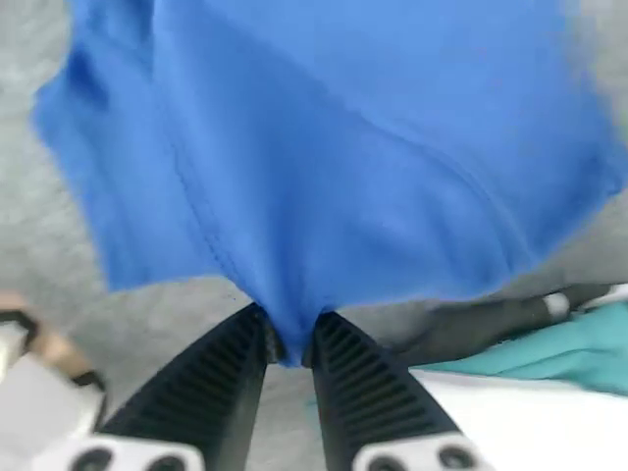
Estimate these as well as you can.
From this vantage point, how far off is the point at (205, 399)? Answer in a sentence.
In camera coordinates, the point at (205, 399) has a depth of 9.0 centimetres.
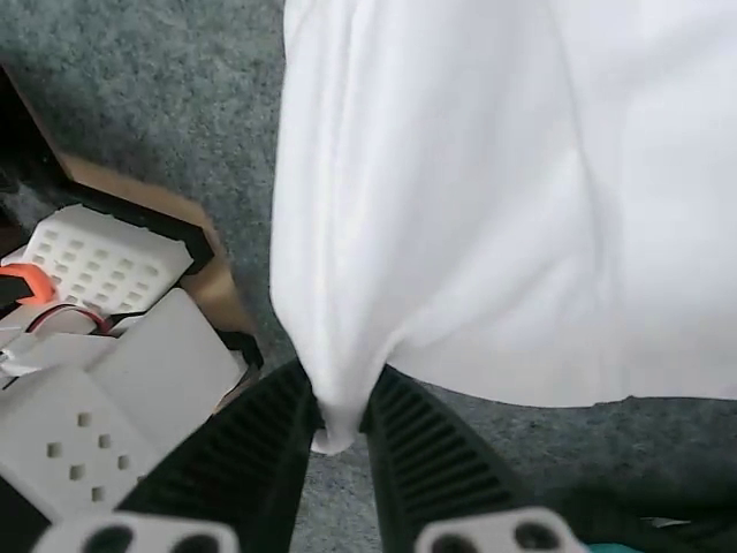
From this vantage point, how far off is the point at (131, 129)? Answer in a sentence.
In camera coordinates, the point at (131, 129) has a depth of 18.4 centimetres.
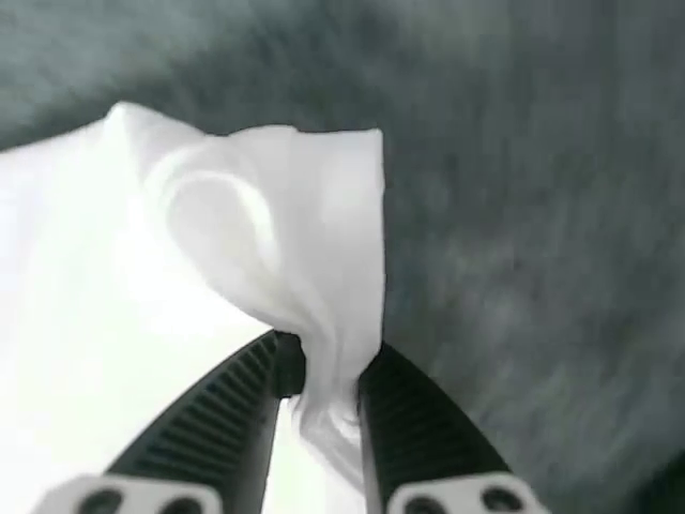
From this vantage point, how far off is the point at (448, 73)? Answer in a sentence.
In camera coordinates, the point at (448, 73) has a depth of 12.7 centimetres.
